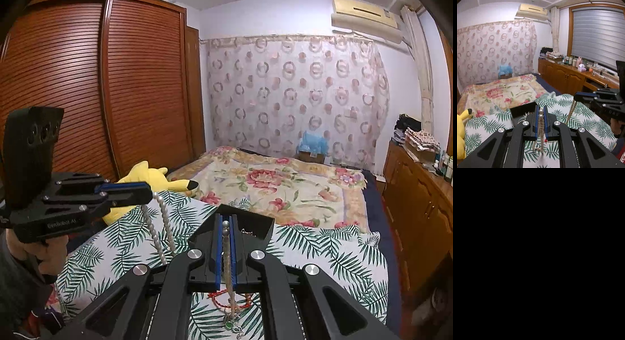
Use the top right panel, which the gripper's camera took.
what is distance of the spot at (x=588, y=44) to the camera Answer: approx. 1.36 metres
what is distance of the black jewelry box at (x=522, y=111) to the camera Answer: approx. 0.35 metres
what is distance of the wooden cabinet at (x=568, y=77) to the camera Answer: approx. 1.49 metres
what is distance of the spot at (x=566, y=52) to the camera Answer: approx. 1.89 metres
